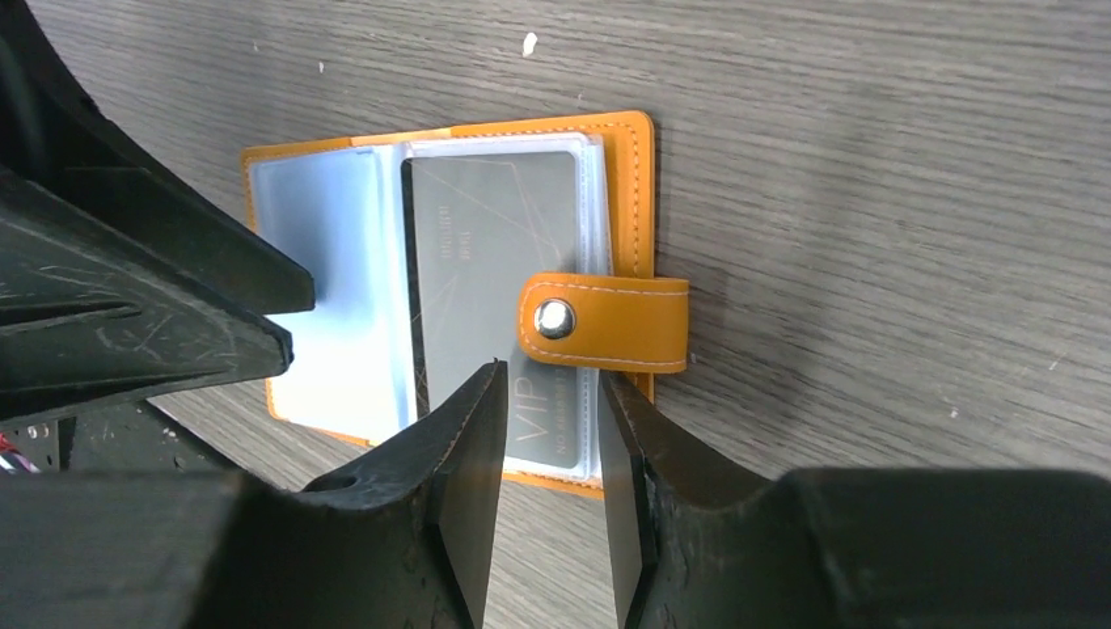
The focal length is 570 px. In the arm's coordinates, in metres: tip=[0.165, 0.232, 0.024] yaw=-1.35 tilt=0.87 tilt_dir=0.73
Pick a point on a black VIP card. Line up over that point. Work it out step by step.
Black VIP card: pixel (491, 203)
Spot straight below the gripper: (552, 378)
Gap right in the image ≈ -0.016 m
Gap up in the image ≈ 0.046 m
Image right, in the arm's axes = (cos(yaw), sin(yaw)) = (cos(-1.35), sin(-1.35)) = (0.219, -0.976)
Image up, in the arm's axes = (-sin(yaw), cos(yaw)) = (0.976, 0.219)
Move = gap right × image right + gap up × image up = -0.016 × (0.219, -0.976) + 0.046 × (0.976, 0.219) = (0.041, 0.026) m
New position = tip + move = (0.165, 0.232) + (0.041, 0.026) = (0.206, 0.258) m
Distance to move = √(0.041² + 0.026²) = 0.049 m
Lined up already (within 0.02 m)? 0.049 ≥ 0.02, so no
